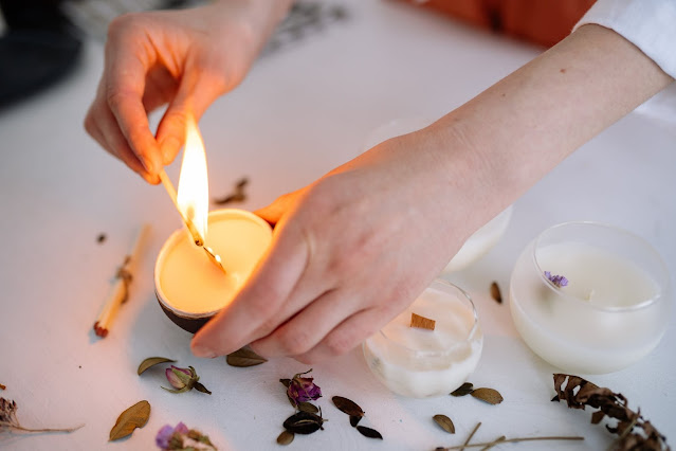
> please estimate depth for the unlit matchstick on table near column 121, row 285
Roughly 18.1 in
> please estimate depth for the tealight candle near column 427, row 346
Roughly 15.6 in
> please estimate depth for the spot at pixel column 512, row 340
Roughly 16.8 in
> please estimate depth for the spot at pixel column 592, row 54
Roughly 16.1 in
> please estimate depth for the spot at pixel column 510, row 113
Roughly 15.5 in
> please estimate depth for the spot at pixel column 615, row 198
Roughly 19.4 in
